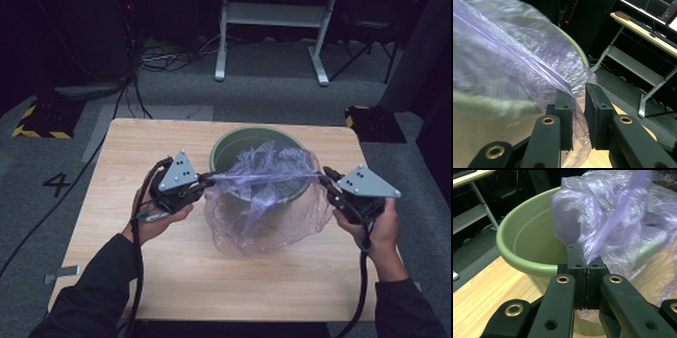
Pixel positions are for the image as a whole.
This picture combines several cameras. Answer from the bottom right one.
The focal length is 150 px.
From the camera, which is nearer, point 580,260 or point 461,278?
point 580,260

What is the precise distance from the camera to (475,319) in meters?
0.334

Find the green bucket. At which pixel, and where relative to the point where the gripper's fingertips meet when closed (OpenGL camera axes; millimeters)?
(524, 250), offset (-75, 13, -128)

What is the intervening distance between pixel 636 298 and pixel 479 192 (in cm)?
209.9

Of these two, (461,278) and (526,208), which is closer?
(526,208)

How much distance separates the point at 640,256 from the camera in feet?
0.347

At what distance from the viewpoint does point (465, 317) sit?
344 mm

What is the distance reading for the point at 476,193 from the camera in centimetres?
173.0

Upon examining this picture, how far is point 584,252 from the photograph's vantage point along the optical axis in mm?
101

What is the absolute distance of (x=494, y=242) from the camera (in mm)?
1848

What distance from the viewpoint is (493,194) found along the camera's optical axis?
1.899 meters

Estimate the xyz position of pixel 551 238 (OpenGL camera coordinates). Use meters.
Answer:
(-0.027, 0.031, -0.303)

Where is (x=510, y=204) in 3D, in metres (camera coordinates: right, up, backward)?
(-0.801, 0.741, -2.255)

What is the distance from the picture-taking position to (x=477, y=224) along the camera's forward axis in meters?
2.040

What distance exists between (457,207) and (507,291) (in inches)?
74.86

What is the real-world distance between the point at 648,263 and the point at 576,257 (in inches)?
2.39

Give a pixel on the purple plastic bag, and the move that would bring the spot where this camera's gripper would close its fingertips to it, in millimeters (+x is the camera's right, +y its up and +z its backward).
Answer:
(629, 222), offset (38, 31, -2)

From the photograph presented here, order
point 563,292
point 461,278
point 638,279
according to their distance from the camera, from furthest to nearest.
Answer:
1. point 461,278
2. point 638,279
3. point 563,292

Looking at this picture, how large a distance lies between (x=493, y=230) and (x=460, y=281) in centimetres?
86.3
